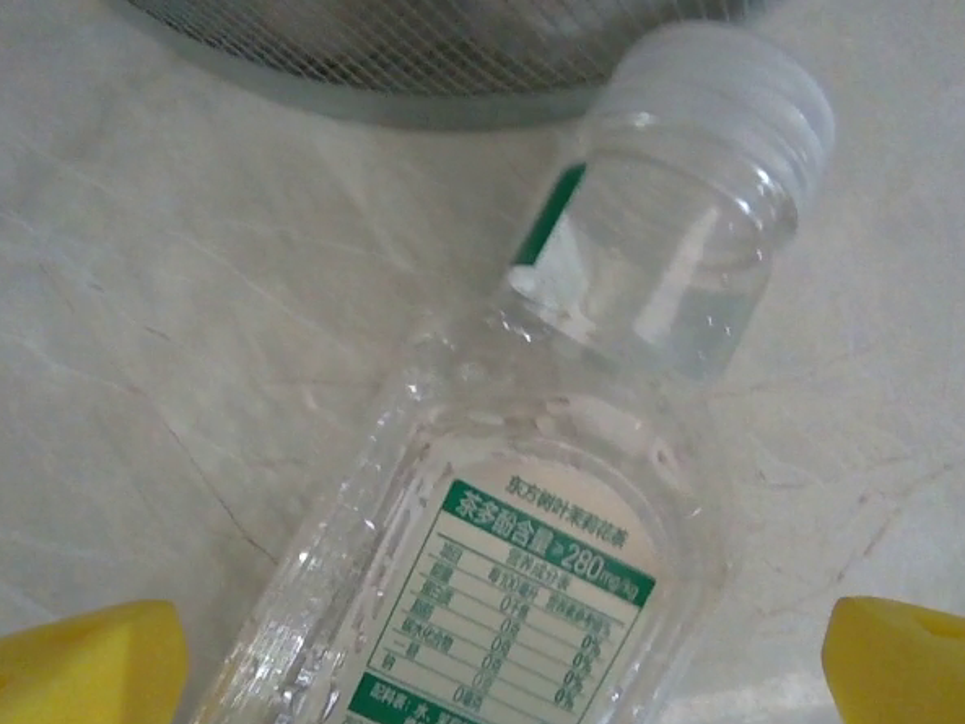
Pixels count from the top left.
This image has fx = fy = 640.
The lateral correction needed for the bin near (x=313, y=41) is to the left.
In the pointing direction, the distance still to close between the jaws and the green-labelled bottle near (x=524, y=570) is 3.9 centimetres.
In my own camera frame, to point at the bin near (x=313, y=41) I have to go up.
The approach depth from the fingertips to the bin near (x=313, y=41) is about 5.8 centimetres.
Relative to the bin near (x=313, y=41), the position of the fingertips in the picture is lower.
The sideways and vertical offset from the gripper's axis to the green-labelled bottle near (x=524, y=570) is 0.5 centimetres to the right and 2.2 centimetres down.
